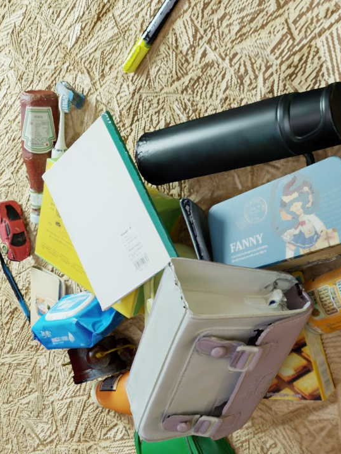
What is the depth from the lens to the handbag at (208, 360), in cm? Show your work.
Edges: (293, 276), (142, 438)
Physical size across the line of sight ~ 23.1 cm
Apparent size = sqrt((293 - 142)**2 + (438 - 276)**2) = 221 px
Focal length ~ 580 px
Depth = focal length * physical size / apparent size = 580 * 23.1 / 221 = 60.6 cm
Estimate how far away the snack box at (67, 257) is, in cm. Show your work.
Edges: (35, 238), (177, 238)
Physical size across the line of sight ~ 19.7 cm
Apparent size = 177 - 35 = 142 px
Depth = focal length * physical size / apparent size = 580 * 19.7 / 142 = 80.5 cm
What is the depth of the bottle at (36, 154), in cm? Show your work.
Edges: (37, 90), (37, 223)
Physical size across the line of sight ~ 20.5 cm
Apparent size = 223 - 90 = 133 px
Depth = focal length * physical size / apparent size = 580 * 20.5 / 133 = 89.4 cm
